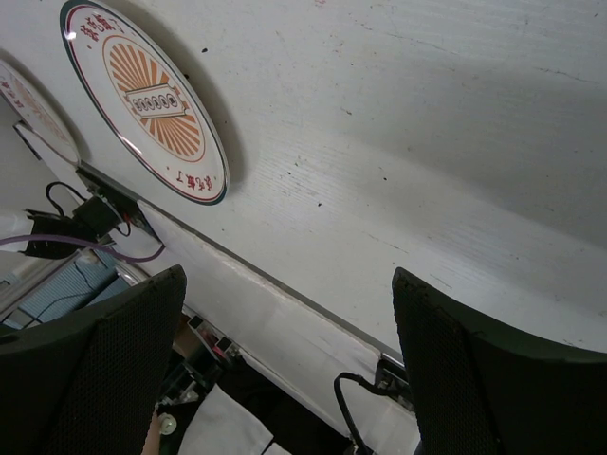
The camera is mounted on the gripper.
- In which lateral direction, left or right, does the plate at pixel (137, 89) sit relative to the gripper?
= left
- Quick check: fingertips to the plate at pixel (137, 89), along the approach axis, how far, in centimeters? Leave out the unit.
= 20.4
